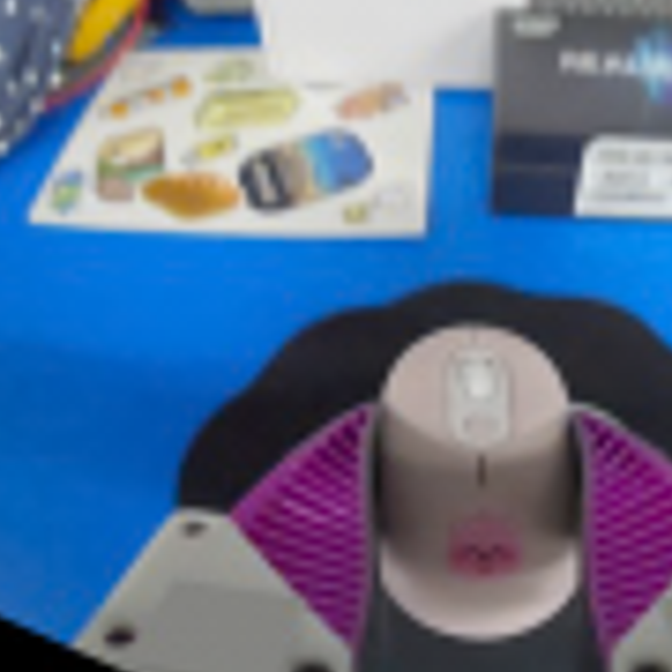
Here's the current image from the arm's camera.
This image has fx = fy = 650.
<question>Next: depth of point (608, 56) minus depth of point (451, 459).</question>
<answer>12.3 cm</answer>
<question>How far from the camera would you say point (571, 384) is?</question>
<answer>23.3 cm</answer>
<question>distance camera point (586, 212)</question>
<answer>27.2 cm</answer>
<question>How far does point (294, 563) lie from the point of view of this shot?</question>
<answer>10.6 cm</answer>
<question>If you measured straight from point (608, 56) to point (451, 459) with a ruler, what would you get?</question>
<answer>21.8 cm</answer>
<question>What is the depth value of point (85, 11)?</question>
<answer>35.2 cm</answer>
